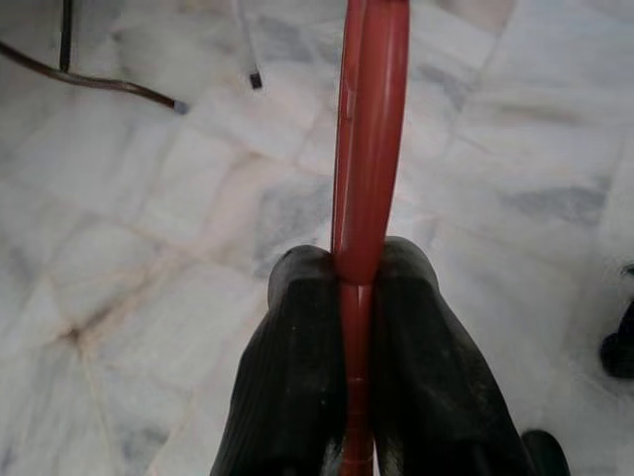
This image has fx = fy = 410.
Operator: Depth of point (605, 116) from the viewer? Tell me briefly.
Robot: 84.1 centimetres, roughly.
Operator: Order point (65, 441) and point (112, 183) by distance to the camera: which is closest? Tell me briefly.
Robot: point (65, 441)
Operator: distance point (83, 229) and point (28, 247)
Tell me briefly.
Robot: The distance is about 11.6 centimetres.
